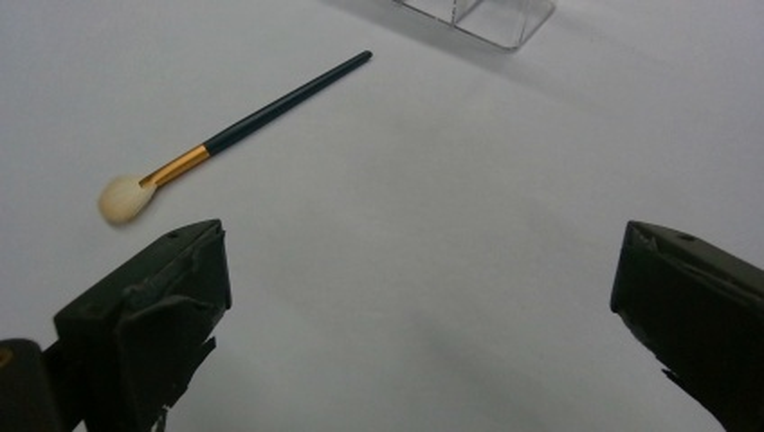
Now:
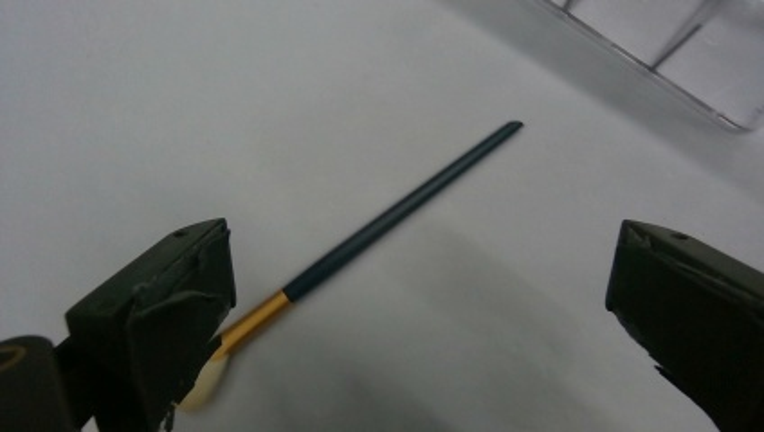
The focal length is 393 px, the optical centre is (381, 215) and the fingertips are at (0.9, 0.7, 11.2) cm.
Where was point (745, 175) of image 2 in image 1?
[513, 72]
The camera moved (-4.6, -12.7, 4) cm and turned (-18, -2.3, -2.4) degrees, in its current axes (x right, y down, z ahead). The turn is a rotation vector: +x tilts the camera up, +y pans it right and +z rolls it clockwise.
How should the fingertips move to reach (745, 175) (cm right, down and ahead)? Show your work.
Match in image 1: (513, 72)
Lens distortion: small
Without the rotation = (513, 72) rotated by (18, 2.3, 2.4) degrees = (568, -88)
Shift in y = -88 - 175 = -263 px
Pixels from centre = -88 - 215 = -303 px
Depth = (focal length × move down - pixels from centre × move ahead) / shift = (393 × (-12.7) - (-303) × 4) / (-263) = (-4991.1 - (-1212)) / (-263) = -3779.1 / (-263) = 14.4 cm
Right of the camera ≈ 13.5 cm
Down from the camera ≈ -1.5 cm
From the fingertips = (right, down, depth) - fingertips = (13.5, -1.5, 14.4) - (0.9, 0.7, 11.2) = (12.6, -2.2, 3.2) cm
Would closing now pinch that exact spot? no
